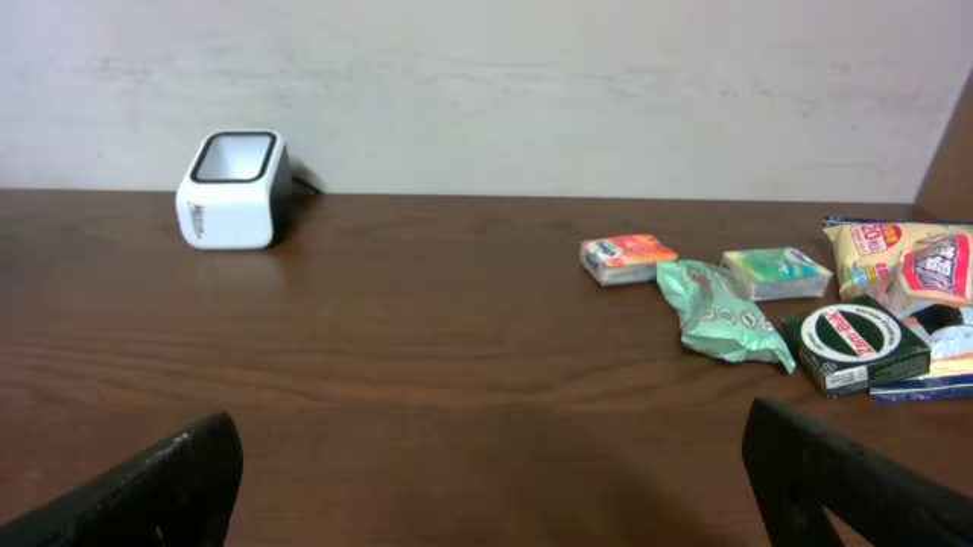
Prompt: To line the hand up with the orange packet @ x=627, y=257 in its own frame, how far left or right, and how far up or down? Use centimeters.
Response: right: 12.8 cm, down: 10.1 cm

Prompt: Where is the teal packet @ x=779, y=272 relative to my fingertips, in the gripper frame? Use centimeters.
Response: right: 25.4 cm, down: 10.5 cm, forward: 31.4 cm

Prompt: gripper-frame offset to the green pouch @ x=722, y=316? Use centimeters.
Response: right: 17.2 cm, down: 10.6 cm, forward: 23.9 cm

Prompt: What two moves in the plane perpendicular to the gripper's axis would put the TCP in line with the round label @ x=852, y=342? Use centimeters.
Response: right: 25.5 cm, down: 11.4 cm

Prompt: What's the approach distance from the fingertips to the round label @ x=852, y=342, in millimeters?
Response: 218 mm

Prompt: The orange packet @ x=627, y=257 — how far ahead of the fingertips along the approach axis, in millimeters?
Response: 337 mm

